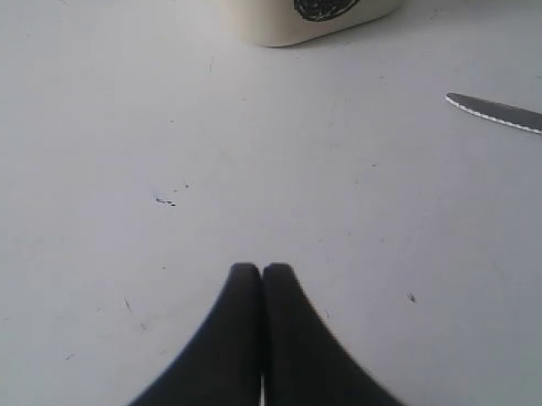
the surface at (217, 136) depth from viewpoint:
35 centimeters
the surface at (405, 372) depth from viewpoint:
23 centimeters
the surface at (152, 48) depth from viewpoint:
43 centimeters
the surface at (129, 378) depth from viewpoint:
24 centimeters
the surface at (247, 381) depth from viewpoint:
8 centimeters
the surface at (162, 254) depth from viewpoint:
28 centimeters
